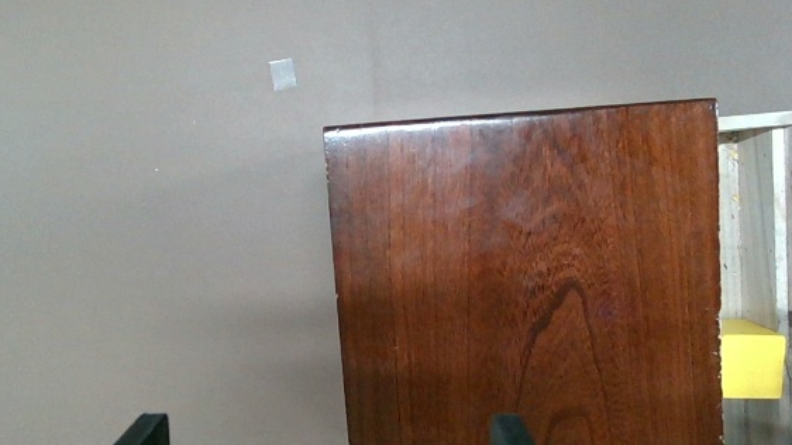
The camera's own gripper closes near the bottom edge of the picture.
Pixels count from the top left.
left or right for the yellow block
Options: left | right

right

